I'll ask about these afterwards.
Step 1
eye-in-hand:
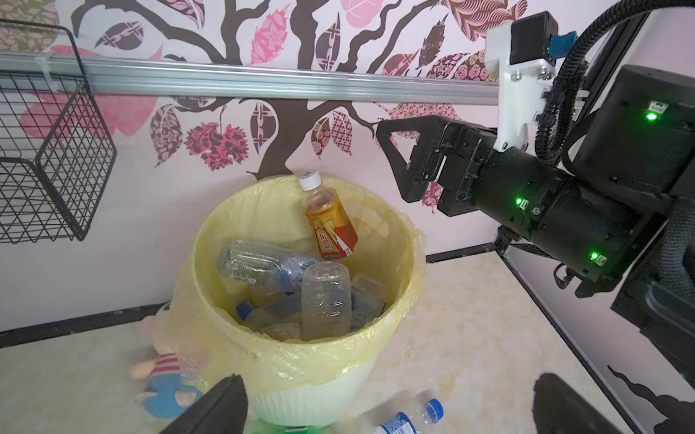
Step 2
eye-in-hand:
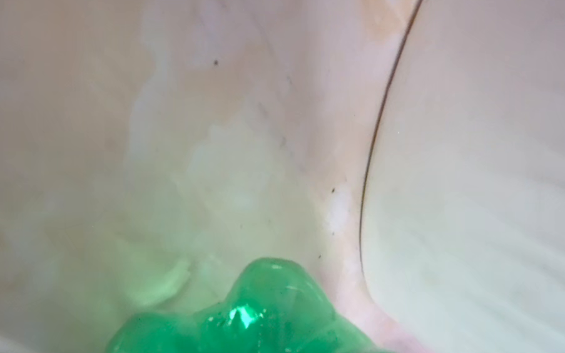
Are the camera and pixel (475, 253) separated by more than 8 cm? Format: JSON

{"answer": true}

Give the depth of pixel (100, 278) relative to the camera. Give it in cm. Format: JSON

{"answer_cm": 8.4}

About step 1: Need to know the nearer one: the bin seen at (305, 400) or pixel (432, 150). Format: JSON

{"answer": "pixel (432, 150)"}

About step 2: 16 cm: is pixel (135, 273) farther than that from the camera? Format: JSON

{"answer": false}

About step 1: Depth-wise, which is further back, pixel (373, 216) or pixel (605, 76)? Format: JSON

{"answer": "pixel (605, 76)"}

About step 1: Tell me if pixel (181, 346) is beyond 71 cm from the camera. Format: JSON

{"answer": false}

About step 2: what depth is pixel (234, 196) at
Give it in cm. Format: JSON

{"answer_cm": 10.4}

